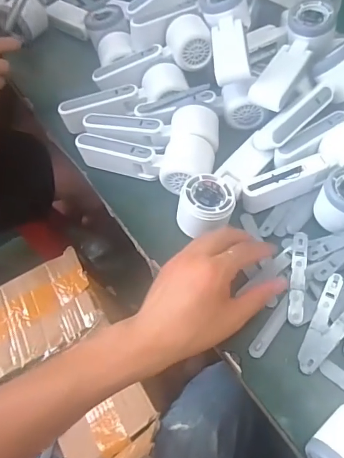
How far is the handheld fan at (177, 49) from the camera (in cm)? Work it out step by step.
Edges: (101, 90), (205, 22)
Actual size ≈ 16.3 cm
Apparent size = √((205 − 101)² + (90 − 22)²) = 124 px
Focal length ≈ 430 px
Distance from the camera = focal length × actual size / apparent size = 430 × 16.3 / 124 = 56.5 cm
